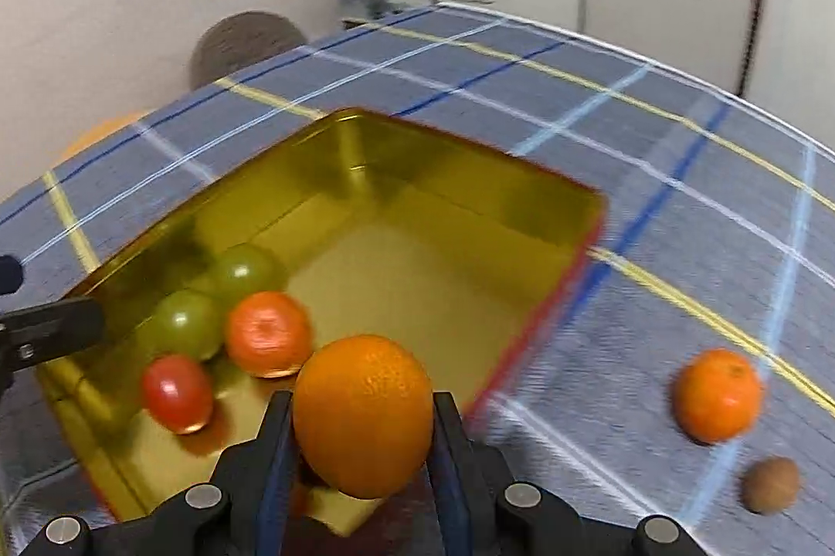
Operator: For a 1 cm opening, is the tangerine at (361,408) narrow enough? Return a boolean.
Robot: false
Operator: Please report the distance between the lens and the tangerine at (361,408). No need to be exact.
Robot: approximately 10 cm
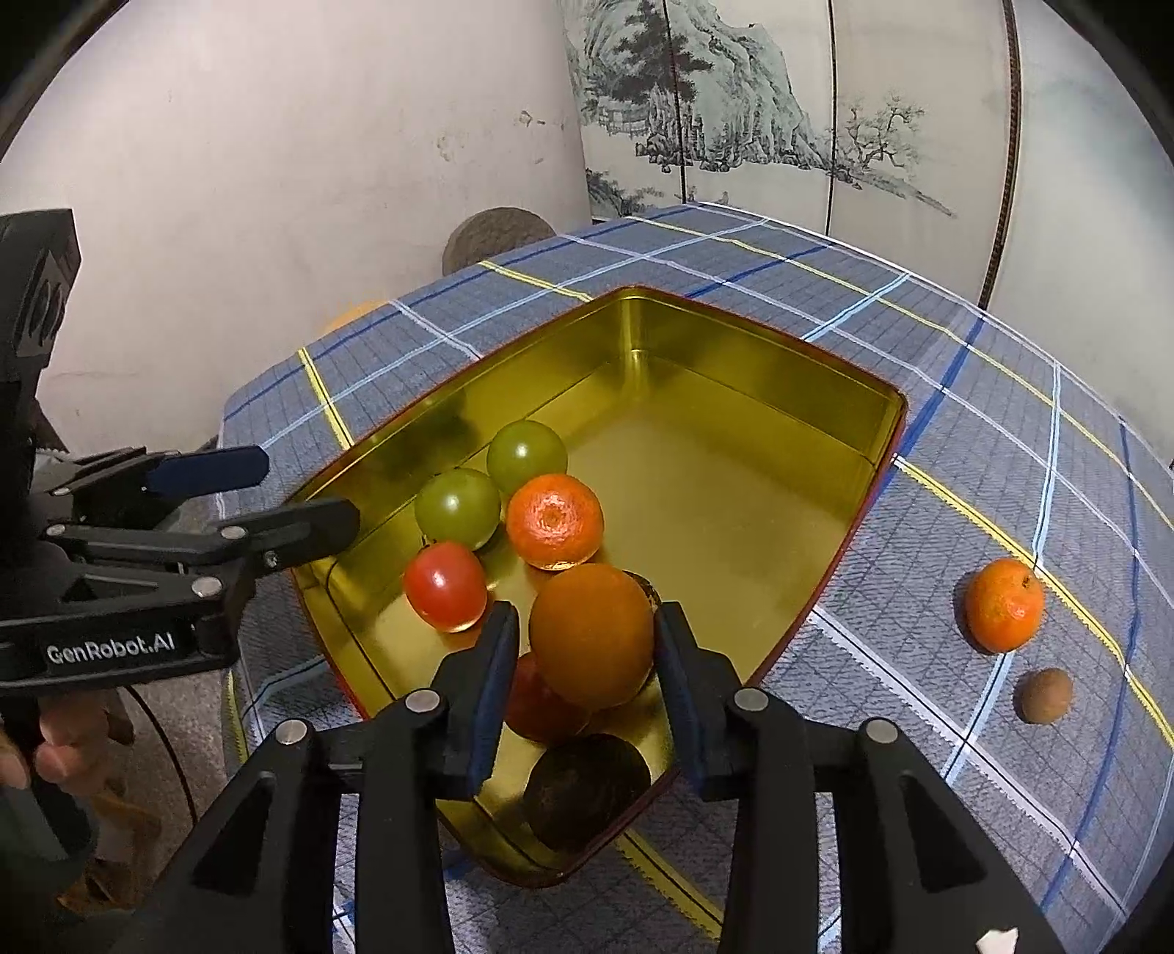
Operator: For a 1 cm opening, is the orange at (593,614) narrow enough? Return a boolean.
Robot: false
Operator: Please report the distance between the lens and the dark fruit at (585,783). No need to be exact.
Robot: approximately 11 cm
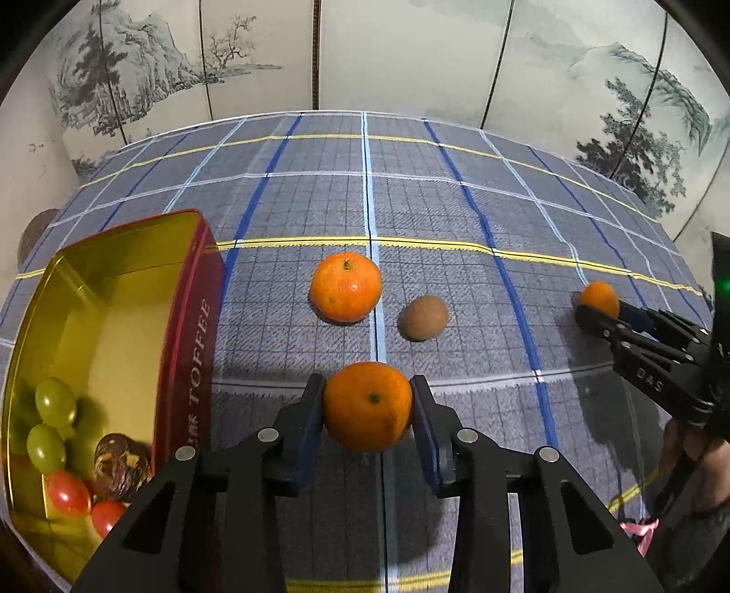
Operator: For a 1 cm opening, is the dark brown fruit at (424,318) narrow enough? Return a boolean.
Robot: false
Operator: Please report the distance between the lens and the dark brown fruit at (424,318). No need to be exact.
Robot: approximately 15 cm
